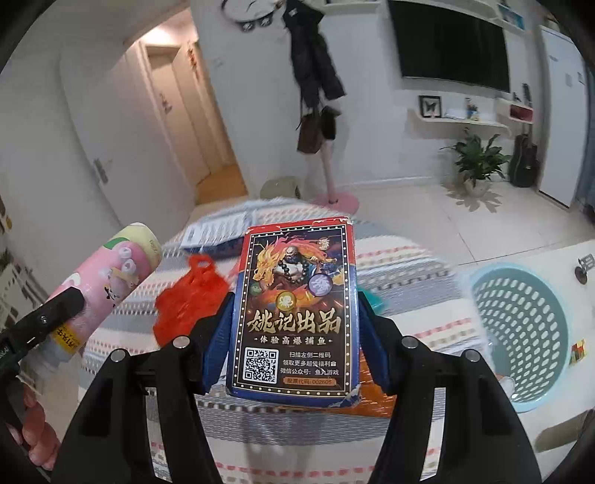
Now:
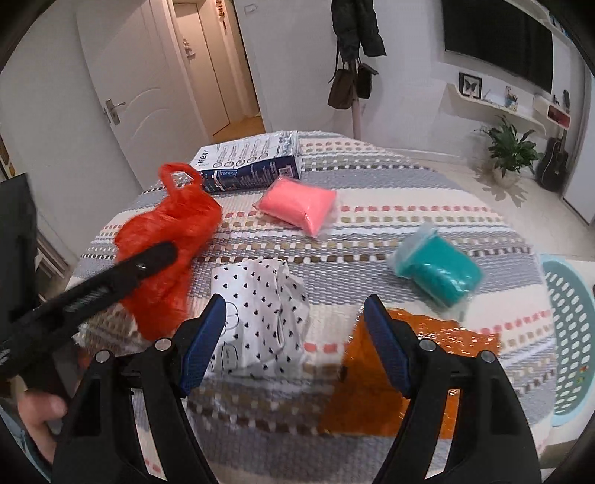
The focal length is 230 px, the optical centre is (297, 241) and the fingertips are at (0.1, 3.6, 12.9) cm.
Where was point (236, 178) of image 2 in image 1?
[217, 252]
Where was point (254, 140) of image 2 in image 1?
[226, 220]
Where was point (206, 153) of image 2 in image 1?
[193, 231]
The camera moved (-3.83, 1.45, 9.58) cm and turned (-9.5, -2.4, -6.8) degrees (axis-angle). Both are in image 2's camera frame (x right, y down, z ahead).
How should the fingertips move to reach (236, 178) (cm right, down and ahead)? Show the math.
Match in image 1: (217, 252)
Lens distortion: too large to triangulate
Estimated depth ≈ 23.1 cm
Right of the camera ≈ -6.4 cm
Down from the camera ≈ -6.6 cm
Offset = (right, down, depth) - fingertips = (-6.4, -6.6, 23.1) - (0.1, 3.6, 12.9) = (-6.5, -10.2, 10.2) cm
Between the fingers? no
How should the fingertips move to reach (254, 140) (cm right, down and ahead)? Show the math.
Match in image 1: (226, 220)
Lens distortion: too large to triangulate
Estimated depth ≈ 24.9 cm
Right of the camera ≈ -5.1 cm
Down from the camera ≈ -11.9 cm
Offset = (right, down, depth) - fingertips = (-5.1, -11.9, 24.9) - (0.1, 3.6, 12.9) = (-5.2, -15.5, 12.0) cm
Between the fingers? no
